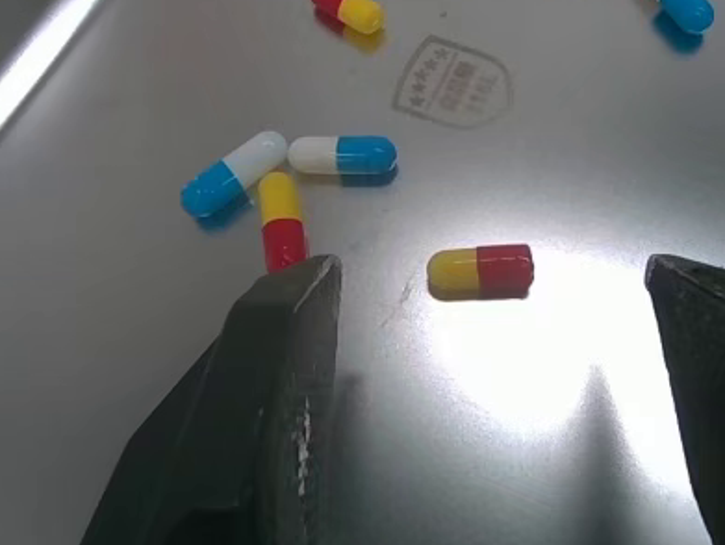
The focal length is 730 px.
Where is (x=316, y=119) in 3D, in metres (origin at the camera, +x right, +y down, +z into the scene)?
(-0.009, -0.031, 0.148)

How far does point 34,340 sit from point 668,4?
0.138 metres

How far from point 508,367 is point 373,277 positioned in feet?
0.096

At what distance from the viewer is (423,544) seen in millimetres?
115

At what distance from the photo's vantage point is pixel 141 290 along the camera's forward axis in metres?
0.139

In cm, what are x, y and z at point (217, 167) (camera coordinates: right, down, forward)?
(-2.7, -2.0, 14.0)

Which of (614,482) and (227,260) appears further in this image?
(227,260)

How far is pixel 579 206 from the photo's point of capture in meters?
0.133

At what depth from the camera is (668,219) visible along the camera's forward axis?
129 millimetres

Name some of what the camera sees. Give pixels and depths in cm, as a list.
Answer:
- red-yellow capsule (481, 269): 12.7 cm

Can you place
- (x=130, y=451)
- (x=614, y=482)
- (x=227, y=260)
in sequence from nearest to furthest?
1. (x=130, y=451)
2. (x=614, y=482)
3. (x=227, y=260)

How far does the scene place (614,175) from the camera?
134mm

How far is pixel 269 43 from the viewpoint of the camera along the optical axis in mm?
156

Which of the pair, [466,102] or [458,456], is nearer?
[458,456]

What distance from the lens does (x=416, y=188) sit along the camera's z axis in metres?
0.139

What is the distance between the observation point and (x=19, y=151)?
15.2 cm

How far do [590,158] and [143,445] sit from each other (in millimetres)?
99

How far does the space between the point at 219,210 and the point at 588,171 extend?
71 millimetres
